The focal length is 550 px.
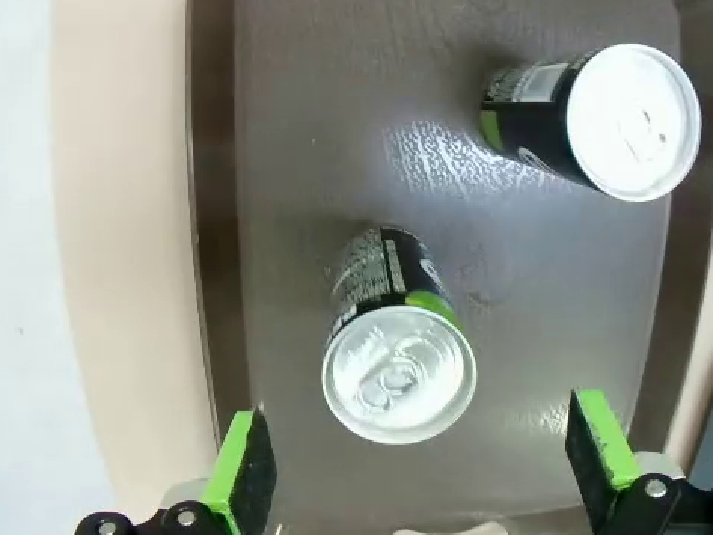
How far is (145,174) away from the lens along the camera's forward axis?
0.28m

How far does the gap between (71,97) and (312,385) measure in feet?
0.70

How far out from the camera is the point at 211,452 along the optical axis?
0.33 m

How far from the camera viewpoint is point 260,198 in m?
0.28

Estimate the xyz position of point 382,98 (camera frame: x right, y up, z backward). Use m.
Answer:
(0.012, 0.085, -0.266)

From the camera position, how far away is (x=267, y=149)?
0.27 m

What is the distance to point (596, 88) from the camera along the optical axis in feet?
0.51

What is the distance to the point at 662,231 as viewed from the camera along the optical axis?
29.4 cm

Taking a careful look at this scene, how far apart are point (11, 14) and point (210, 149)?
0.507 ft

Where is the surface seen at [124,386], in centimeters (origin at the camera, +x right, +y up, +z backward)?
(-14.6, -7.5, -31.6)

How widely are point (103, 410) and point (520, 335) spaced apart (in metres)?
0.27

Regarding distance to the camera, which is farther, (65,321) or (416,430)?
(65,321)

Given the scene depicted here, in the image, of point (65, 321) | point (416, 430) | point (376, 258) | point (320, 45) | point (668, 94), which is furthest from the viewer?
point (65, 321)

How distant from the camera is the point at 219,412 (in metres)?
0.30

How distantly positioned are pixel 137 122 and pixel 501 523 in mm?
352

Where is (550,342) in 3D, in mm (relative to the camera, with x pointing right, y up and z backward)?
(116, -46, -312)

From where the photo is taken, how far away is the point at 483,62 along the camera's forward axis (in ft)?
0.86

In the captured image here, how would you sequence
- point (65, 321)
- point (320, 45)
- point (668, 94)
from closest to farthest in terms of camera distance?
point (668, 94), point (320, 45), point (65, 321)

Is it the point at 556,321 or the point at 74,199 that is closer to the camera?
the point at 74,199

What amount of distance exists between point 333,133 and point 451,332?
136mm

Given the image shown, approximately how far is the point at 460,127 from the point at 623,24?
11.3 cm

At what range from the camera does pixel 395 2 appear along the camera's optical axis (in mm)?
252

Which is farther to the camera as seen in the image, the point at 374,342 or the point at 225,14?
the point at 225,14
